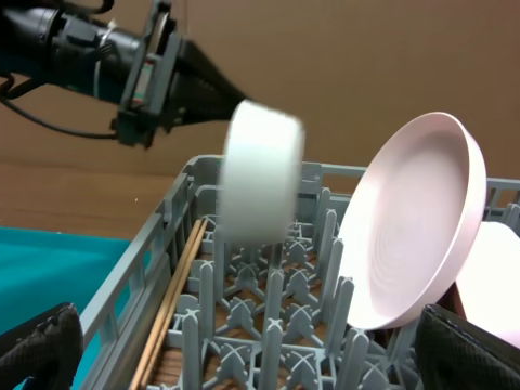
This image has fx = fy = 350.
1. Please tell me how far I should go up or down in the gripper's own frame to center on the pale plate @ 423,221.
6.1 cm down
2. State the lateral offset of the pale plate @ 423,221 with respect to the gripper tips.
13.5 cm to the right
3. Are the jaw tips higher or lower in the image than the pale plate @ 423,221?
lower
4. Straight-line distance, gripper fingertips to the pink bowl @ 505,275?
20.5 cm
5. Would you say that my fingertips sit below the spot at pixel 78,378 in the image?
no
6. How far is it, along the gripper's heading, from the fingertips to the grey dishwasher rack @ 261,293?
20.4 cm
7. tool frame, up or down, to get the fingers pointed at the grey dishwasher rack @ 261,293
down
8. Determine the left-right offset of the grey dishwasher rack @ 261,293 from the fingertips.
1.3 cm to the right
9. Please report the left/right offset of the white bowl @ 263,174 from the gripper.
1.0 cm to the right
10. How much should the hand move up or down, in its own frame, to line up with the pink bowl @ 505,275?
6.6 cm down
